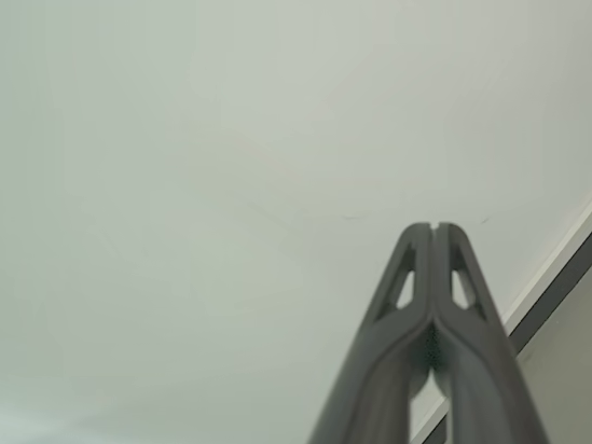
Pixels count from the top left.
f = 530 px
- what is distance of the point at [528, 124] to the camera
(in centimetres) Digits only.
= 63.1
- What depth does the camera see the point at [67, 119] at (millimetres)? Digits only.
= 714
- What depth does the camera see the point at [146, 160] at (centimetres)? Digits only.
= 73.2
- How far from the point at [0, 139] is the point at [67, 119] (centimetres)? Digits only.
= 8.9
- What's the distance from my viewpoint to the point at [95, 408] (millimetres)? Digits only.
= 1024
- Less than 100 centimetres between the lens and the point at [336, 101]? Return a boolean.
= True
